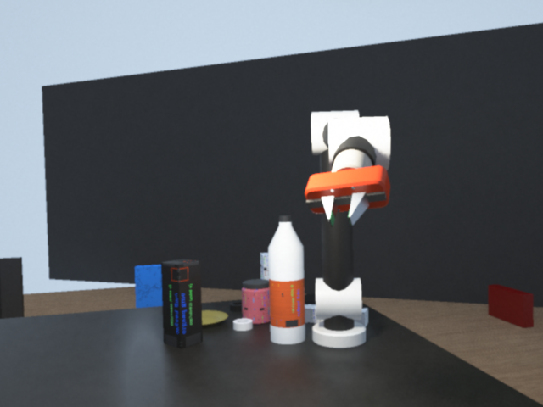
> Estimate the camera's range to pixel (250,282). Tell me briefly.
Looks like 1.354 metres.
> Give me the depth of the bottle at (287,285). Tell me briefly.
Depth: 1.157 metres.
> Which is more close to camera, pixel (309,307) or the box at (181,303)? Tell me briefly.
It looks like the box at (181,303) is nearer.
